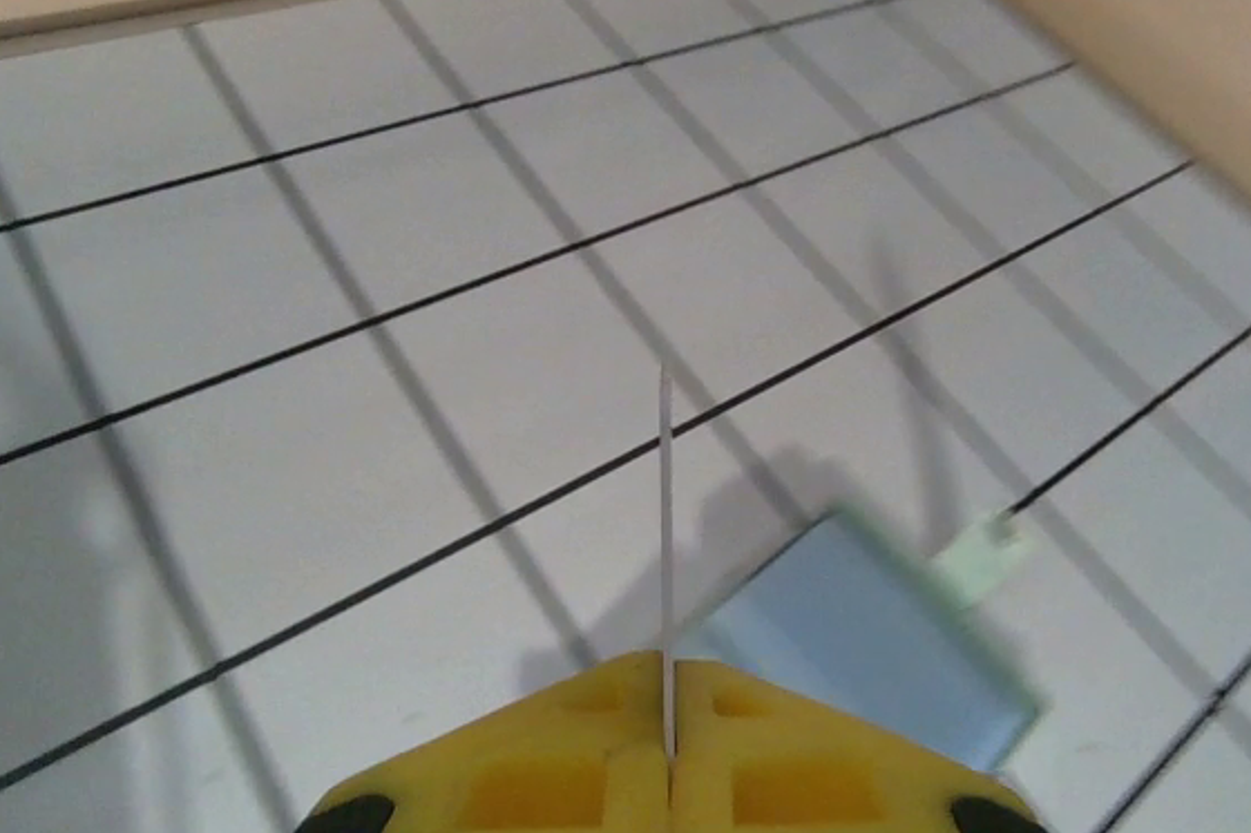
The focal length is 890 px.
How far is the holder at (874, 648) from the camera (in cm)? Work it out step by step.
Actual size ≈ 10.9 cm
Edge pixels: (749, 578), (1026, 684)
Size in the image = √((1026 − 749)² + (684 − 578)²) = 297 px
Depth = focal length × actual size ÷ size in the image = 890 × 10.9 ÷ 297 = 32.7 cm
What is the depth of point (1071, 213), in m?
0.493
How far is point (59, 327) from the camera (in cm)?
31.9
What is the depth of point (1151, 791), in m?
0.312
